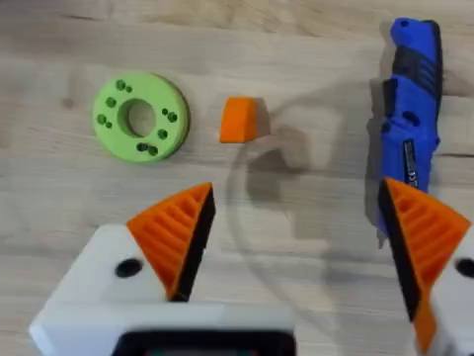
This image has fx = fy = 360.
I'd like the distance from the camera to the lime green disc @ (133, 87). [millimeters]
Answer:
Somewhere near 345 millimeters.
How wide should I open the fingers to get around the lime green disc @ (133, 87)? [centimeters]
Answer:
I'd put it at 9.2 centimeters.
